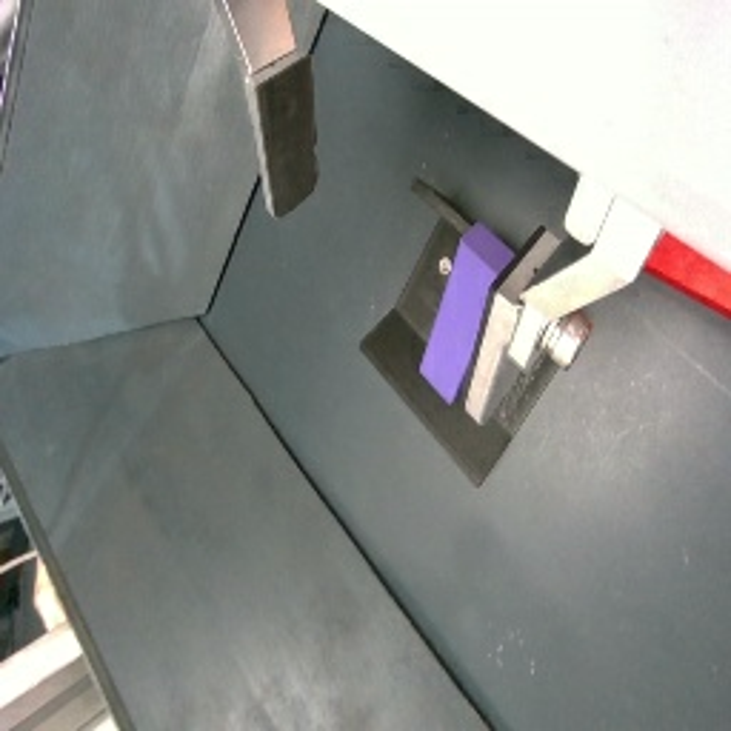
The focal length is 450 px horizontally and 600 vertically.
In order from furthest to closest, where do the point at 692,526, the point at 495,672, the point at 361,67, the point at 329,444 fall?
the point at 329,444
the point at 361,67
the point at 495,672
the point at 692,526

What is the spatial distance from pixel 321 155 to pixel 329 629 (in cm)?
30.8

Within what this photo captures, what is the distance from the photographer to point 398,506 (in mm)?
384

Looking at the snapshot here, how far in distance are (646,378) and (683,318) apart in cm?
3.5

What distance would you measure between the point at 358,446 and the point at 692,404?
0.246 metres

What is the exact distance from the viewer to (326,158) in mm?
396

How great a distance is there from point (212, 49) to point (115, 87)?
0.289 ft

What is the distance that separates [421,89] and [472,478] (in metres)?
0.228

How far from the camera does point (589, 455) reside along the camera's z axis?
1.011ft

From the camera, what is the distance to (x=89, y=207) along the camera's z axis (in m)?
0.419

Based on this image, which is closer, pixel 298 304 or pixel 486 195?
pixel 486 195

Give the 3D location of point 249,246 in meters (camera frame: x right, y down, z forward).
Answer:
(-0.108, -0.089, 0.447)

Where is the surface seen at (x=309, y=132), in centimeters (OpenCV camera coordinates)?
(-1.7, -6.1, 15.6)

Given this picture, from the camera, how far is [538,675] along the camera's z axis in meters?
0.334

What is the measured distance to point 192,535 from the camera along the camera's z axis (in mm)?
398

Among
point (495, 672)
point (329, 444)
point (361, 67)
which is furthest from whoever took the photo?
point (329, 444)

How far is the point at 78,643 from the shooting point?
0.366 metres

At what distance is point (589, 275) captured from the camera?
0.315 ft

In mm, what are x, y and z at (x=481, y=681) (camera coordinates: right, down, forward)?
(100, 192, 357)

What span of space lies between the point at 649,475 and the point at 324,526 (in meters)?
0.255

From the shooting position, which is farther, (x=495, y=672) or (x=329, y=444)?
(x=329, y=444)

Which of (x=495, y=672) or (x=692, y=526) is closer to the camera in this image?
(x=692, y=526)

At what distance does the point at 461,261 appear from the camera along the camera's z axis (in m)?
0.267
